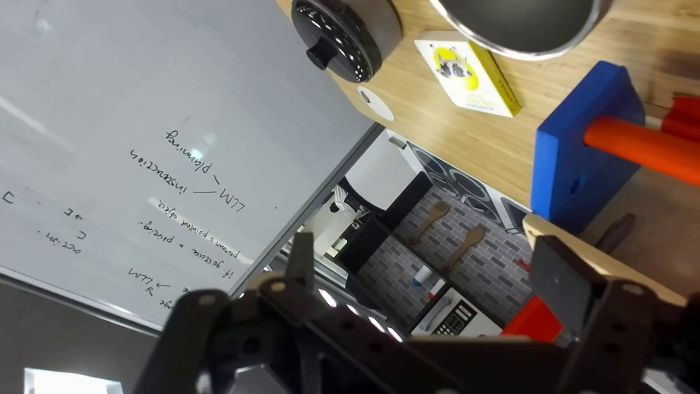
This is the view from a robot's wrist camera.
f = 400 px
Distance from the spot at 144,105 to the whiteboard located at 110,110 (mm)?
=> 86 millimeters
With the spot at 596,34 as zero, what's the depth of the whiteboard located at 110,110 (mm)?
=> 819 millimeters
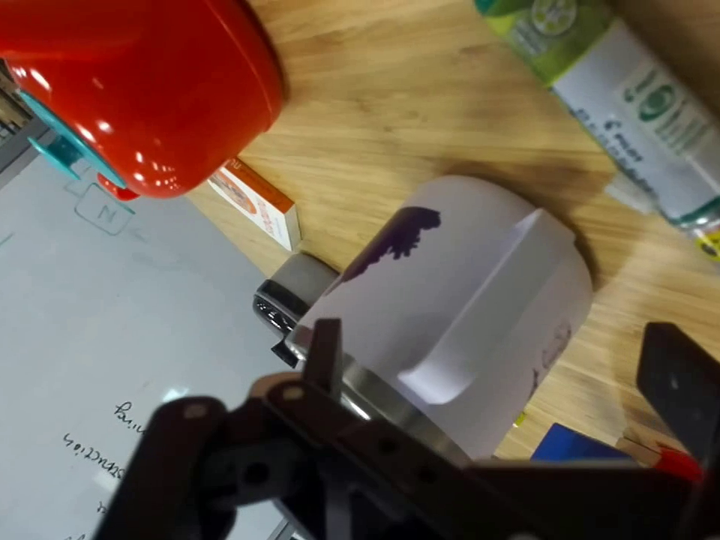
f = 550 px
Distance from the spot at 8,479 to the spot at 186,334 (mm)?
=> 443 millimeters
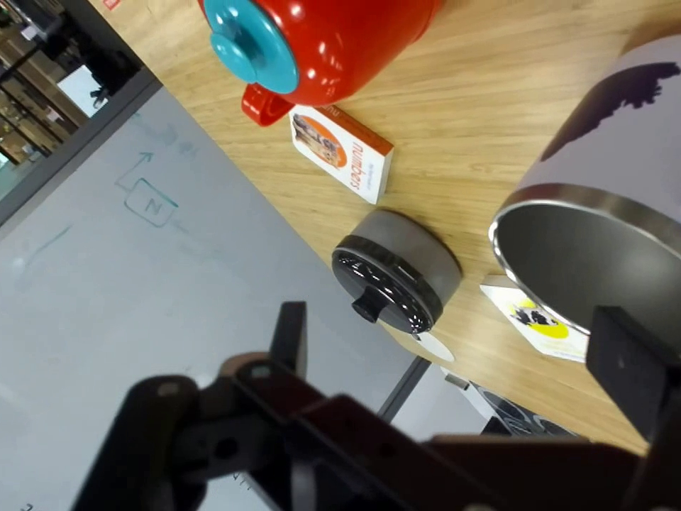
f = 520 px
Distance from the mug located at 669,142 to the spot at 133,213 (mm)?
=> 1167 millimeters
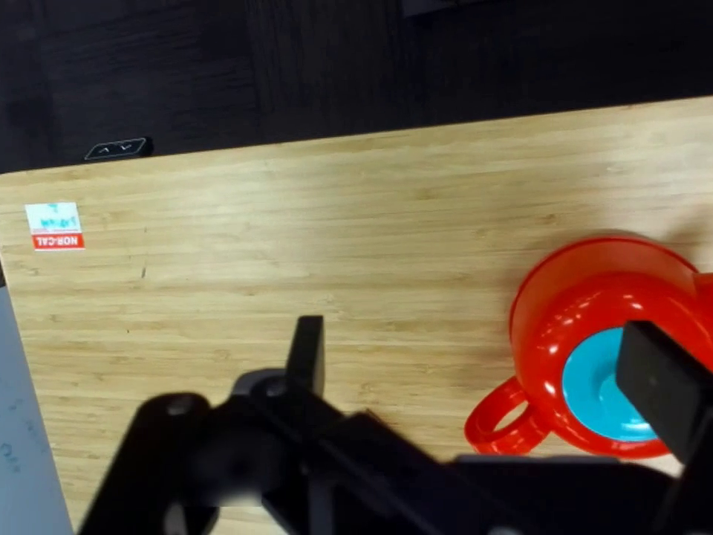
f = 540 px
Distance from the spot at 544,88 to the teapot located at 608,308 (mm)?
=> 1110 millimeters
